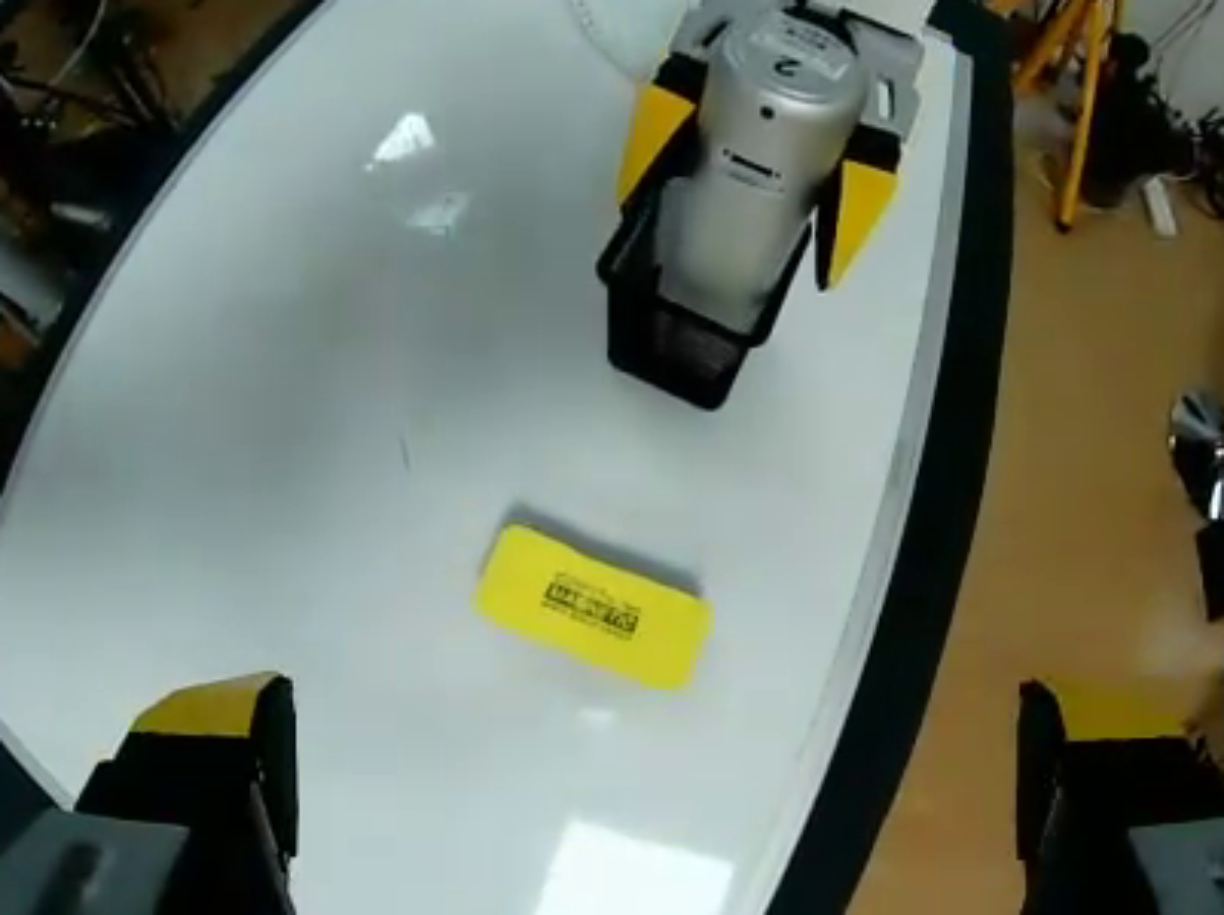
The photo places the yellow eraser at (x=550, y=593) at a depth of 296 millimetres.
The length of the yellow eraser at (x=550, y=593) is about 110 millimetres.
